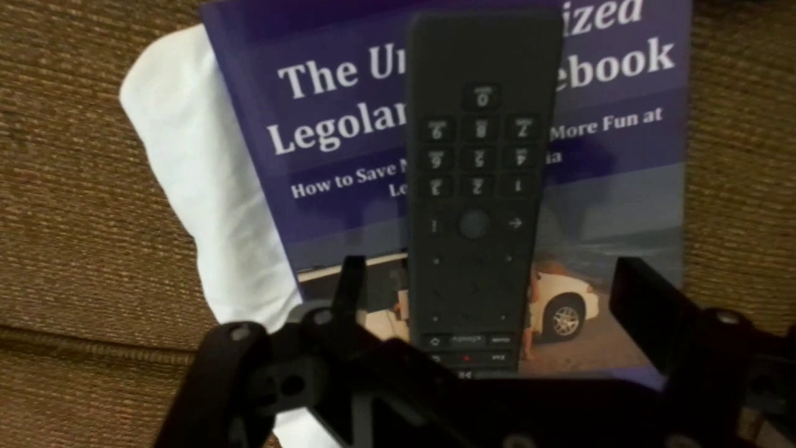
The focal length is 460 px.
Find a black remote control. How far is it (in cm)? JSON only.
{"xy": [482, 53], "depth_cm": 13.1}
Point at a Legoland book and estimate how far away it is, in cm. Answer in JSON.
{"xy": [311, 53], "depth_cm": 15.2}
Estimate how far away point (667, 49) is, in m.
0.153
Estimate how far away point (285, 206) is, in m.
0.171
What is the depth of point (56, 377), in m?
0.241
